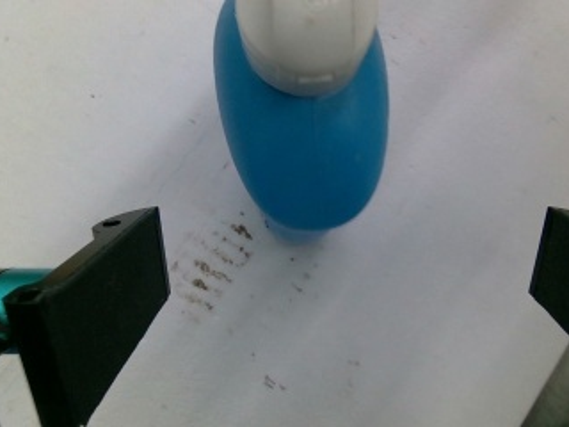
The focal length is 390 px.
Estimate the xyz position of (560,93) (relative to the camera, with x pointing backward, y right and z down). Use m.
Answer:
(-0.280, 0.214, -0.093)

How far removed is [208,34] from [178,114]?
0.064 m

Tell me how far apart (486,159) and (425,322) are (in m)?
0.128

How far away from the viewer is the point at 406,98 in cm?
28.0

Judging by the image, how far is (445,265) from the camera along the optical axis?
0.268 meters

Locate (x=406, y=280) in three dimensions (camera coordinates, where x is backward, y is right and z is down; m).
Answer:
(-0.267, 0.086, 0.047)

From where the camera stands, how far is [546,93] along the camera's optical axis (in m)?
0.280

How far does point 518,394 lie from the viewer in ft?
0.851

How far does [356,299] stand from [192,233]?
12.2cm

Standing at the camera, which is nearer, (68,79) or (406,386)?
(406,386)

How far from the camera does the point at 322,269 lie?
0.879ft

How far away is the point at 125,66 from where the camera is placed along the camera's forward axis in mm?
283

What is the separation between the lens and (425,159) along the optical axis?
275 mm

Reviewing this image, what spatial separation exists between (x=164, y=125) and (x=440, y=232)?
0.690ft

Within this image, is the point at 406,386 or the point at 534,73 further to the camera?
the point at 534,73

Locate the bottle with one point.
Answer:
[308,148]

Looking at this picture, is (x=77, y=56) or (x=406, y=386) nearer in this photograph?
(x=406, y=386)

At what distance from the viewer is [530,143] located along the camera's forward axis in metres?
0.276
